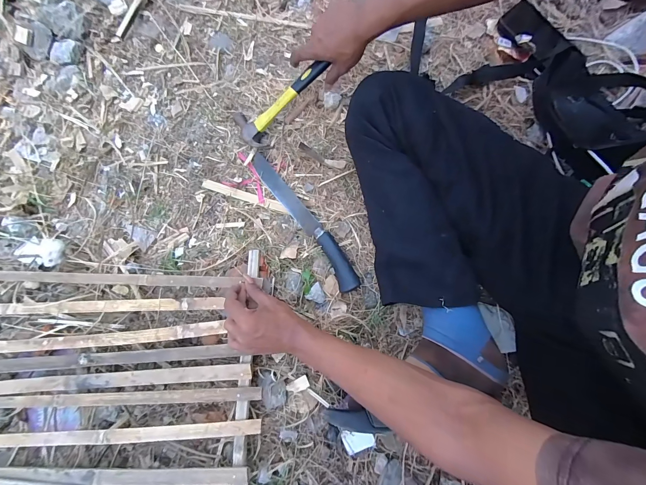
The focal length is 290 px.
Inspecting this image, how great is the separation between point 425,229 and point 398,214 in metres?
0.046

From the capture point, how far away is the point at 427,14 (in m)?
0.353

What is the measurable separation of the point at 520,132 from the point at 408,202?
0.985 ft

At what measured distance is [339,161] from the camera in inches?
20.51

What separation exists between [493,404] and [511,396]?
0.865 ft

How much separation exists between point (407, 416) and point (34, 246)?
662 mm

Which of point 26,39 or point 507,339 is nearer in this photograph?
point 507,339

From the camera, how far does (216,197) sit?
0.525m

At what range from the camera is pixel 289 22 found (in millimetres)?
591

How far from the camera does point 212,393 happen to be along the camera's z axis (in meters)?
0.429

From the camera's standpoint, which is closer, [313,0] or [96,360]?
[96,360]

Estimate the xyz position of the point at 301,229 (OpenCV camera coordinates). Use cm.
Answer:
(-3.7, -2.3, 50.4)

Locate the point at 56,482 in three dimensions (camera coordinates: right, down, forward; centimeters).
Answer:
(-38.4, 34.6, 41.9)

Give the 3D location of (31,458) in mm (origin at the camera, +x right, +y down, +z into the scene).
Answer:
(-464, 345, 463)

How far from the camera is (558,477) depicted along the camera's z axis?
190 millimetres

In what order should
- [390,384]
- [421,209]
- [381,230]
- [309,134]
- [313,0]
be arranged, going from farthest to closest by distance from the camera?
[313,0], [309,134], [381,230], [421,209], [390,384]

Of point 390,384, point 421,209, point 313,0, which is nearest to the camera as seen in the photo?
point 390,384

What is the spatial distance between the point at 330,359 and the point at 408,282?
0.162 m

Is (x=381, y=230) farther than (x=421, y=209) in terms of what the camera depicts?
Yes

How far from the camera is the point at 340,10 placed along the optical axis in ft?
1.309

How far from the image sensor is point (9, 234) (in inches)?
20.43

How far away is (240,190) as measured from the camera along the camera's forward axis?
1.717 feet

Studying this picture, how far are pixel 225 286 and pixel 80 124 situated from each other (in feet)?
1.479
